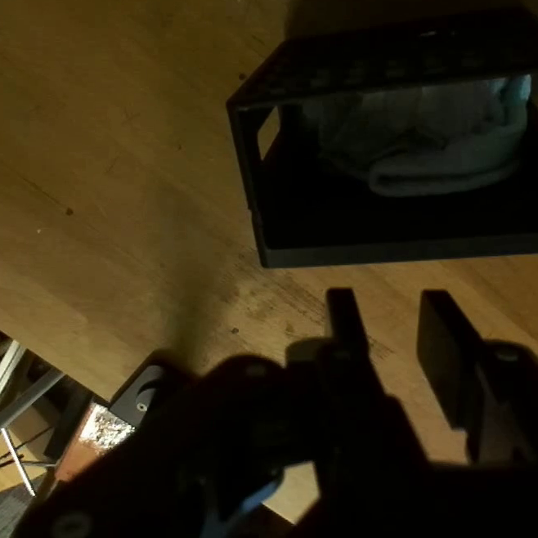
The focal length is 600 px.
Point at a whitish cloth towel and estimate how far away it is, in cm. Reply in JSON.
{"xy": [425, 140], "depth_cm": 28.7}
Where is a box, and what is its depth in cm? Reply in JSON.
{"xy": [327, 224], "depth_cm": 26.8}
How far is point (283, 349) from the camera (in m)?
0.473
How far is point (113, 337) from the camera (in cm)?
50.0
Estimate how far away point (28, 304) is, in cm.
49.9
